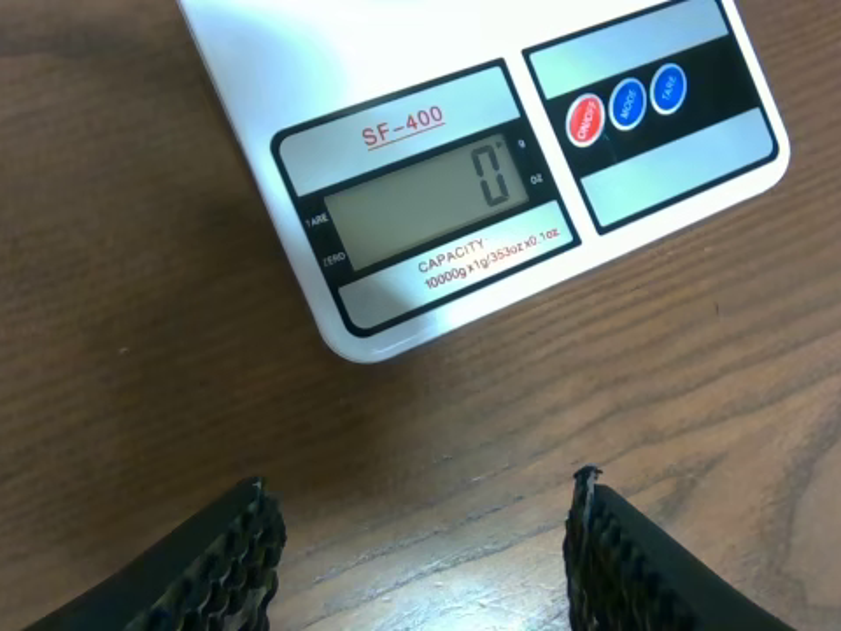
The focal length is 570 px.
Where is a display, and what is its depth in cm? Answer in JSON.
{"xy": [426, 200], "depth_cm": 14.8}
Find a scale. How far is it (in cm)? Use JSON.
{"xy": [487, 139], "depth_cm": 15.3}
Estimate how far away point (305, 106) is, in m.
0.144
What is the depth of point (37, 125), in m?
0.153
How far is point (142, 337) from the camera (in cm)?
14.8
